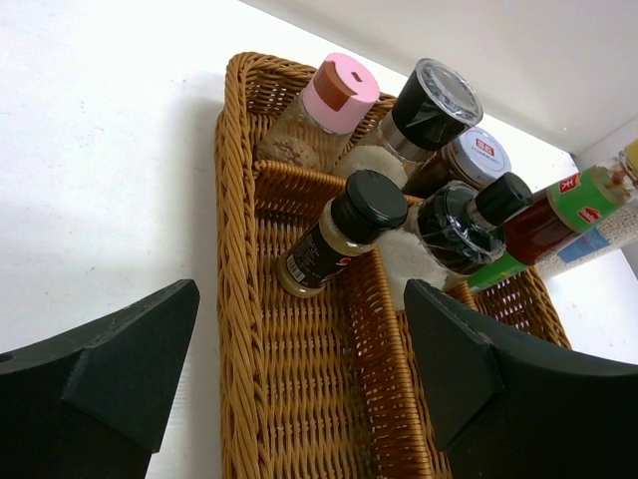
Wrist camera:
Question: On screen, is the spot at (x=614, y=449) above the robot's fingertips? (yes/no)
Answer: No.

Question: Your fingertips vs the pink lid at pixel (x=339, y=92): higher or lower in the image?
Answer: The fingertips are lower in the image.

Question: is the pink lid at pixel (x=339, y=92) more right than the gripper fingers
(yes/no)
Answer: Yes.

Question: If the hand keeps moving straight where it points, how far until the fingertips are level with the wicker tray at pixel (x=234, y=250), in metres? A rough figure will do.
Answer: The wicker tray at pixel (x=234, y=250) is 0.06 metres ahead.

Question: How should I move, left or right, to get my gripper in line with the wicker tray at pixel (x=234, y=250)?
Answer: Left, as far as I can tell.

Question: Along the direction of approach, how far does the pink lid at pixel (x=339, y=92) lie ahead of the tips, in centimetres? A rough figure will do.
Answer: About 16 centimetres along the axis.

